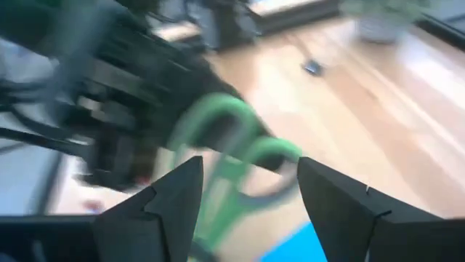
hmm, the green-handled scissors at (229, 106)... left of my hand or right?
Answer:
left
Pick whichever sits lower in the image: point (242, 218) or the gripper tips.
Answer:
point (242, 218)
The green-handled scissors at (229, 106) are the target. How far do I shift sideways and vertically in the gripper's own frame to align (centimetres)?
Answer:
left: 1.3 cm and up: 2.1 cm
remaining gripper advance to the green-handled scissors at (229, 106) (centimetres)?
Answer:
3.7 cm
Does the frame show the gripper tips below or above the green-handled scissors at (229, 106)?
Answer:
below
